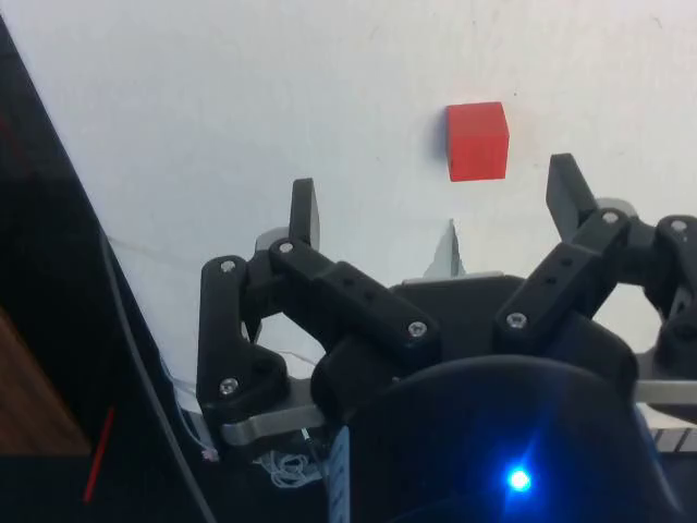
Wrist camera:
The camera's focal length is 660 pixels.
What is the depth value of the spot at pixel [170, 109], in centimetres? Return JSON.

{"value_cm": 61.0}

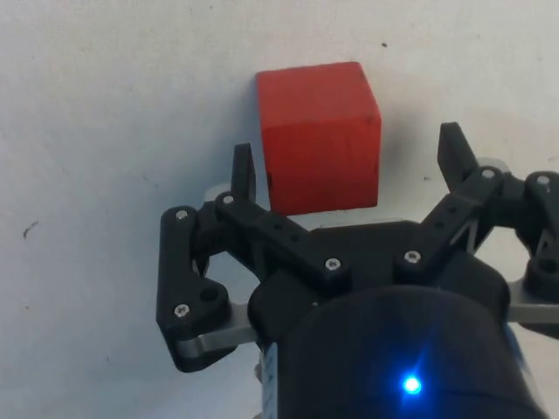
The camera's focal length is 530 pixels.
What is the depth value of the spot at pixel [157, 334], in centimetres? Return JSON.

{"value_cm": 36.2}

